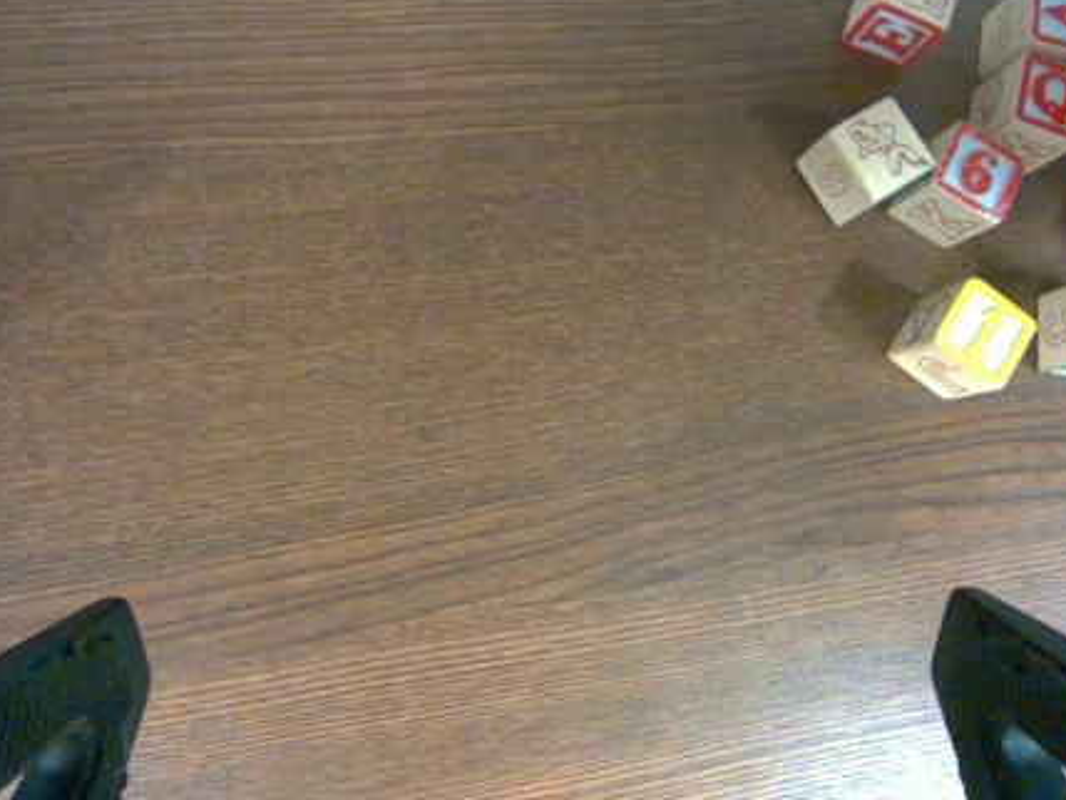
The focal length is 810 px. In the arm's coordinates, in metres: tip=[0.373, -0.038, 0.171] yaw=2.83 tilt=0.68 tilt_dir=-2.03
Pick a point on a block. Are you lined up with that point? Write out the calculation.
Block: pixel (960, 344)
Spot straight below the gripper: (478, 566)
Gap right in the picture ≈ 0.163 m
Gap up in the picture ≈ 0.077 m
Picture right, in the arm's axes = (cos(yaw), sin(yaw)) = (cos(2.83), sin(2.83)) = (-0.952, 0.307)
Picture up, in the arm's axes = (-sin(yaw), cos(yaw)) = (-0.307, -0.952)
Move = gap right * picture right + gap up * picture up = 0.163 * (-0.952, 0.307) + 0.077 * (-0.307, -0.952) = (-0.179, -0.023) m
Target = tip + move = (0.373, -0.038) + (-0.179, -0.023) = (0.194, -0.061) m
Distance to move = sqrt((-0.179)^2 + (-0.023)^2) = 0.180 m
Lined up (within 0.02 m)? 0.180 >= 0.02, so no
